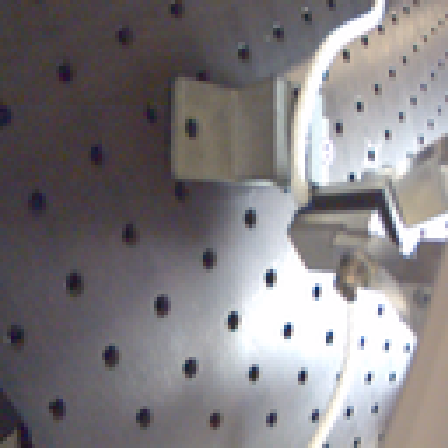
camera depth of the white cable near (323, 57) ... 0.134 m
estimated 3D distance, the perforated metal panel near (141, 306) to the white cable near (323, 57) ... 0.099 m
